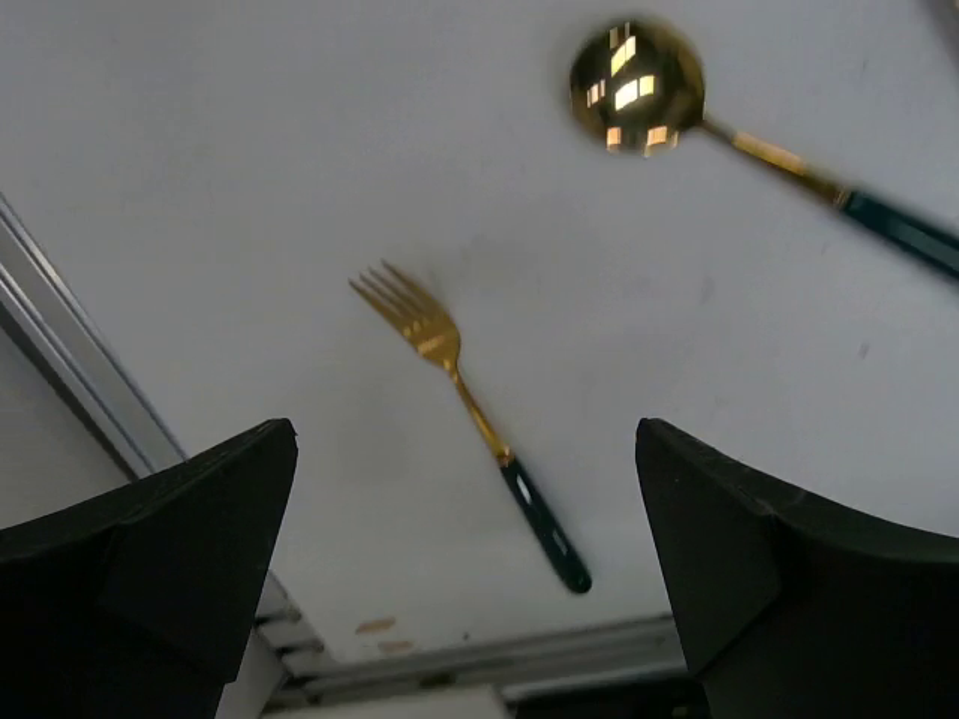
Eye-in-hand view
If you slide a card upward over the picture from the bottom, which of the gold spoon at x=637, y=89 or the fork at x=391, y=292 disappears later?
Options: the fork | the gold spoon

the gold spoon

If I tell a helper to swap the gold spoon at x=637, y=89 with the fork at x=391, y=292, in which direction would they carry the fork at x=391, y=292 across the image, left or right?
Options: right | left

right

If the gold spoon at x=637, y=89 and the fork at x=391, y=292 traded places, would the gold spoon at x=637, y=89 then be on the left or right of the fork at x=391, y=292 in the photo?
Options: left | right

left

